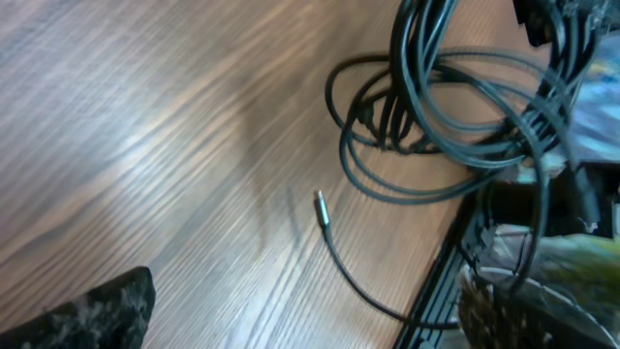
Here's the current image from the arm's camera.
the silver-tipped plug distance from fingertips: 22.9 cm
